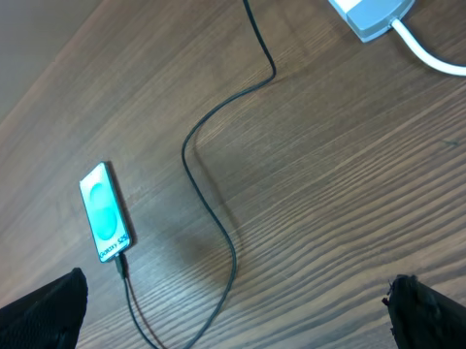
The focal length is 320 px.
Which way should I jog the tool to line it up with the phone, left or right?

left

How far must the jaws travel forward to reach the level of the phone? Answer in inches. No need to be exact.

13

